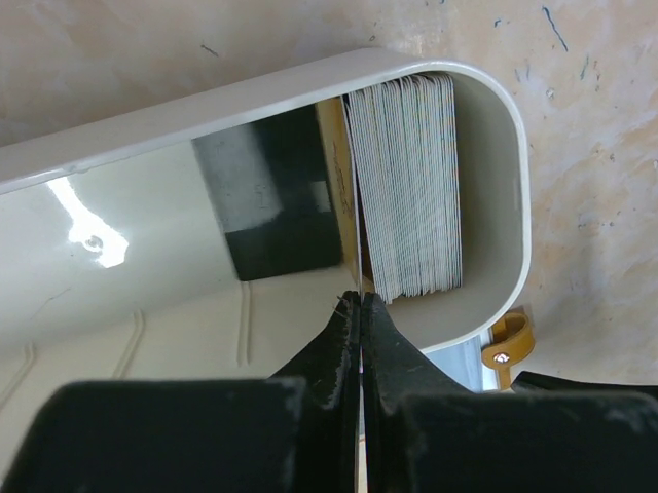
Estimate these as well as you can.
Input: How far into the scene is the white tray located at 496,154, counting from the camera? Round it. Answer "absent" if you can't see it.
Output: ~15 centimetres
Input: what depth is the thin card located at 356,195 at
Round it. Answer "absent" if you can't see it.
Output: ~16 centimetres
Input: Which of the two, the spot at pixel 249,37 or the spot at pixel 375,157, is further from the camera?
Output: the spot at pixel 249,37
